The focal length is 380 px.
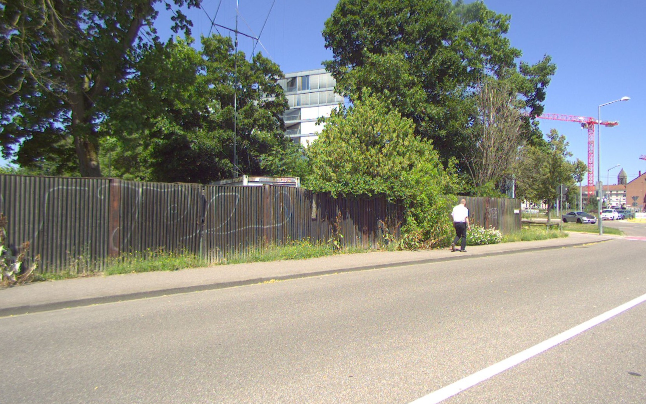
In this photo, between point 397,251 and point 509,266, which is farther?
point 397,251

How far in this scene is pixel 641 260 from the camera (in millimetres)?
11409

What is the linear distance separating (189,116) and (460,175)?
19.3 meters

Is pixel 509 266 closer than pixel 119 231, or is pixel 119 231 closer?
pixel 119 231

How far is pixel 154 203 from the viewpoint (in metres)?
9.06

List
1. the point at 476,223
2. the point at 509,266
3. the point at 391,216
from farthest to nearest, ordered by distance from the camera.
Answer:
the point at 476,223
the point at 391,216
the point at 509,266

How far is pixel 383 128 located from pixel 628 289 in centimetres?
1150

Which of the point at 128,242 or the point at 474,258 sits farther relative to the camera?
the point at 474,258

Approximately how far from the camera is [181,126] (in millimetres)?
27793

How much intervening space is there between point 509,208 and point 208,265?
16335 millimetres

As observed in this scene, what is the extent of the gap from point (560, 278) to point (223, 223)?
8.08 metres

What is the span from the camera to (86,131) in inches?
586

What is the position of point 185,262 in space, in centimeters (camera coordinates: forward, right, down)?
(927, -336, 142)

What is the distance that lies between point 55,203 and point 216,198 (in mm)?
3565

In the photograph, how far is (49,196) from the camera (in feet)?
25.8

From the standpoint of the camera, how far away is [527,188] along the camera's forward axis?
3865 cm

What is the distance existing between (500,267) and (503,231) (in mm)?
10031

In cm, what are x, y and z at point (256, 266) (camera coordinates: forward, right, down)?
(926, -162, 150)

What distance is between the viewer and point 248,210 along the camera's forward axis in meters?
10.7

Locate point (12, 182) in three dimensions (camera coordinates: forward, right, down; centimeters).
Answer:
(748, -621, -37)

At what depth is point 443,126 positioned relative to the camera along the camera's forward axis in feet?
66.6

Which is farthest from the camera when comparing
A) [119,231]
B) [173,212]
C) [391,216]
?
[391,216]

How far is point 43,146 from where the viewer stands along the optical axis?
61.8ft
